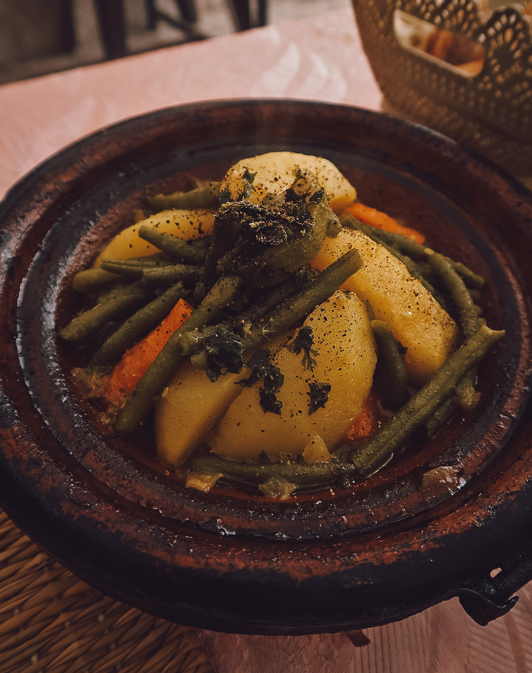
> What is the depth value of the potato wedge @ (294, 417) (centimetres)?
23.5 centimetres
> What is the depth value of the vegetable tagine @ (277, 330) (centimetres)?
24.0 centimetres
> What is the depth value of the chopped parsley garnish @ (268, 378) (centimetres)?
23.1 centimetres
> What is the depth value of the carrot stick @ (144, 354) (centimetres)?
25.4 centimetres
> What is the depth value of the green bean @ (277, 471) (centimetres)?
23.3 centimetres
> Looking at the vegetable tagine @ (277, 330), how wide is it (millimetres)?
171 millimetres
